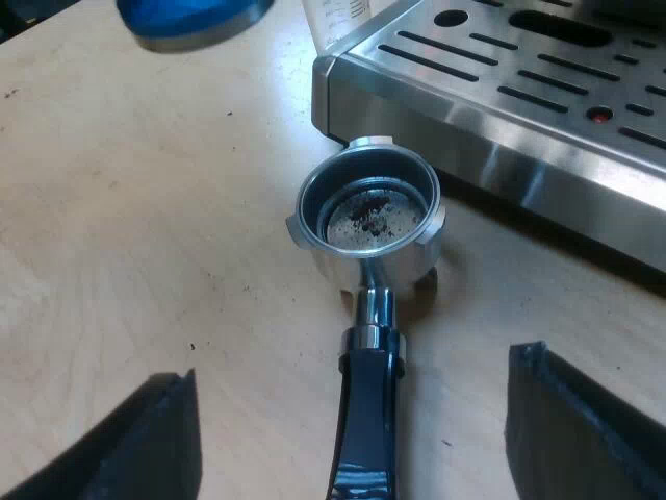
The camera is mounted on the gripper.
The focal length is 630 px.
Prompt: What's farther from the viewpoint: the point at (216, 89) or the metal holder at (366, 223)?
Response: the point at (216, 89)

Prompt: What's farther from the viewpoint: the point at (330, 325) or the table at (124, 261)?
Response: the table at (124, 261)

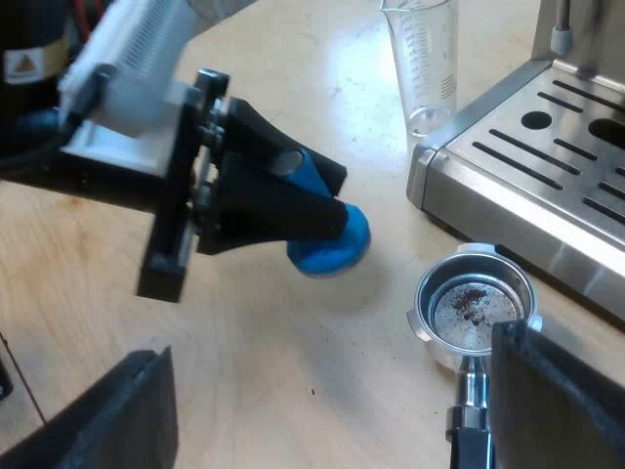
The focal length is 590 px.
Prompt: What's farther from the viewpoint: the blue tamper at (332, 245) or the point at (87, 62)?
Response: the blue tamper at (332, 245)

Prompt: What's farther from the viewpoint: the holder at (474, 313) or the point at (19, 218)?
Response: the point at (19, 218)

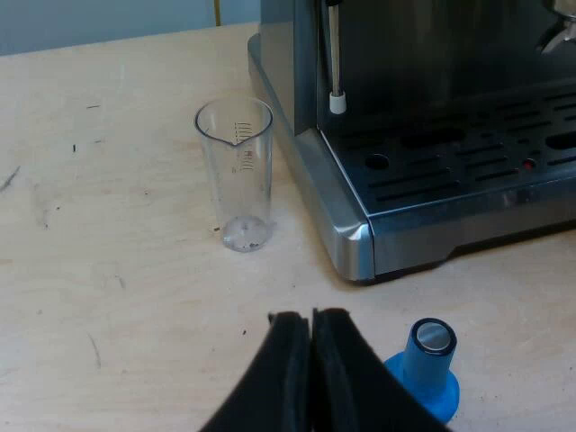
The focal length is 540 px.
Prompt: What's farther from the viewpoint: the point at (478, 366) or the table at (109, 271)?
Response: the table at (109, 271)

Prompt: What's farther from the viewpoint: the point at (153, 409) or the point at (162, 240)?
Response: the point at (162, 240)

